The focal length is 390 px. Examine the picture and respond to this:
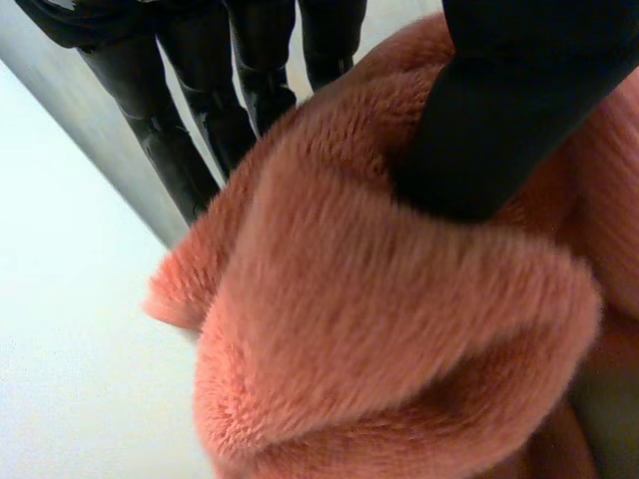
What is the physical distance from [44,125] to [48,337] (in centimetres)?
27.0

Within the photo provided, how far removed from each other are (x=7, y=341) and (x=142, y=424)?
19.1cm

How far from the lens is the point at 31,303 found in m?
0.481

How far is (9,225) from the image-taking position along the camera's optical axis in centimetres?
48.0

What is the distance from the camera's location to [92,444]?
484 millimetres

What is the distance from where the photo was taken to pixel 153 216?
506mm

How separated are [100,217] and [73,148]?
9.7 cm

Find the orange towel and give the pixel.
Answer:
(380, 329)

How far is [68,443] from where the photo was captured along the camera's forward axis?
479mm

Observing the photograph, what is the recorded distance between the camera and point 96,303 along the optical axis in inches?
19.31

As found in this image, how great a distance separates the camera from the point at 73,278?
1.604 ft

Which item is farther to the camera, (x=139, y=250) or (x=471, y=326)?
(x=139, y=250)

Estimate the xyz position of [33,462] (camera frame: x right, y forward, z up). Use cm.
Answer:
(-34.5, 46.9, -26.5)

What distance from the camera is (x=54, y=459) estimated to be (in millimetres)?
474

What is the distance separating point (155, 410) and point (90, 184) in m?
0.303

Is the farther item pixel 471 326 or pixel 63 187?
pixel 63 187

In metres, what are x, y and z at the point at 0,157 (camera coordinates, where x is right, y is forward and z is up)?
(-0.396, 0.481, 0.106)
